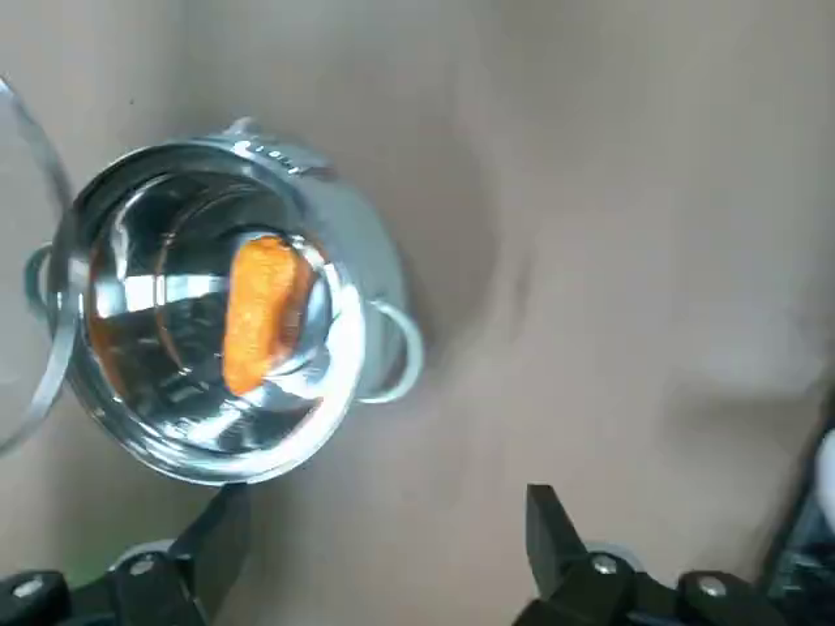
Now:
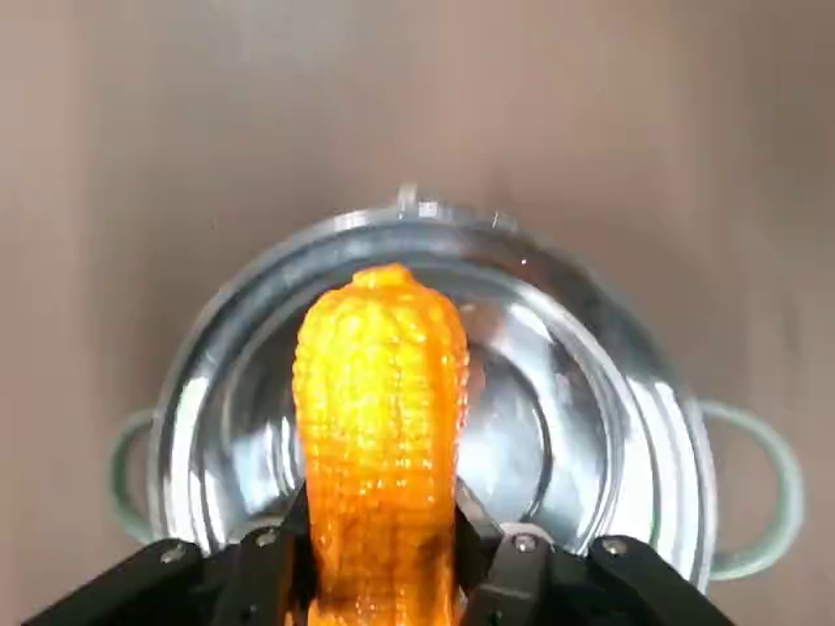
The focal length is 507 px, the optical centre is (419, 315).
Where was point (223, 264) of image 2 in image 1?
[135, 128]
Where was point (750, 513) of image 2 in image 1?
[471, 388]
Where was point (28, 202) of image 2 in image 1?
out of view
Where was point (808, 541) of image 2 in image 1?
[501, 411]
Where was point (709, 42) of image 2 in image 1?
[531, 28]
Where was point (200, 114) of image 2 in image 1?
out of view
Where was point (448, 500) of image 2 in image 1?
moved
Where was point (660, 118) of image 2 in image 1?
[481, 84]
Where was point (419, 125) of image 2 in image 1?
[300, 45]
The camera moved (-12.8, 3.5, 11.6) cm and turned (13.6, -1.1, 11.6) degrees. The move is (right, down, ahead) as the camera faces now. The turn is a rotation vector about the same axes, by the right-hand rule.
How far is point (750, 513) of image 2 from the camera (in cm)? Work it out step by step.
In image 1: (471, 388)
Lens distortion: small
Corrected for the turn = (471, 388) rotated by (-13.6, 1.1, -11.6) degrees = (512, 503)
Disparity in x = 512 − 750 = -238 px
Pixels from centre = 512 − 419 = 93 px
Depth = (focal length × move right − pixels from centre × move ahead) ÷ disparity = (507 × (-12.8) − 93 × 11.6) ÷ (-238) = (-6489.6 − 1078.8) ÷ (-238) = -7568.4 ÷ (-238) = 31.8 cm
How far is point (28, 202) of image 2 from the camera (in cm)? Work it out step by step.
In image 1: out of view, so can't triangulate
Estimated depth ≈ 42.1 cm
